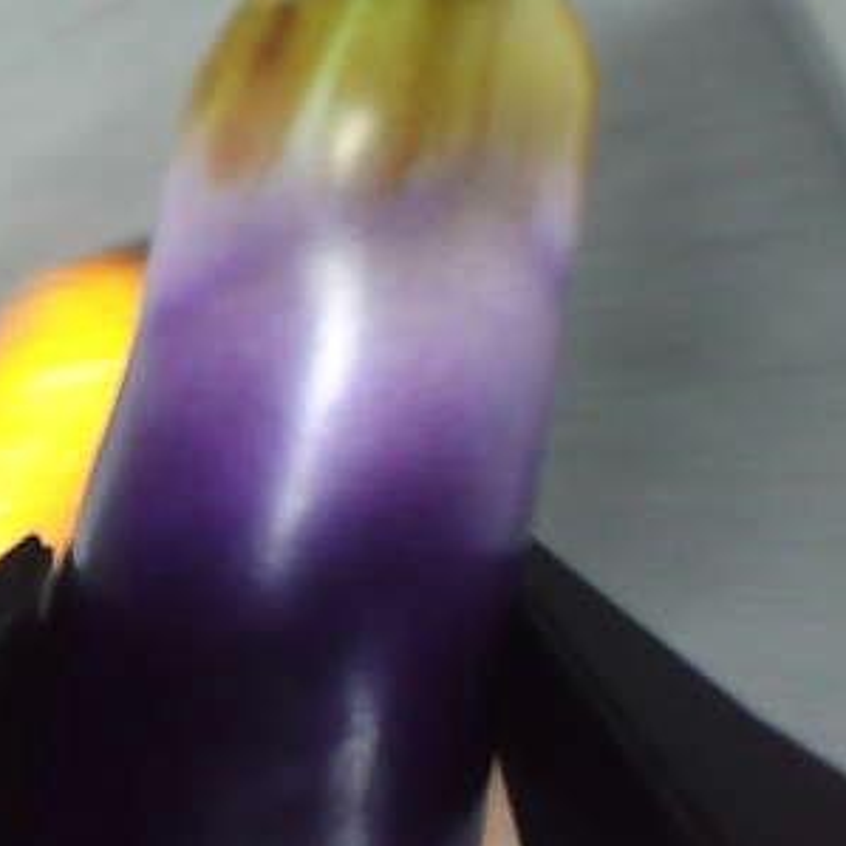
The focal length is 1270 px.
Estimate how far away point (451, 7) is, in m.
0.096
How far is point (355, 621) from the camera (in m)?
0.090
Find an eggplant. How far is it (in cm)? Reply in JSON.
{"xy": [323, 442], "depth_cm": 9.0}
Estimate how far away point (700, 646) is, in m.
0.339
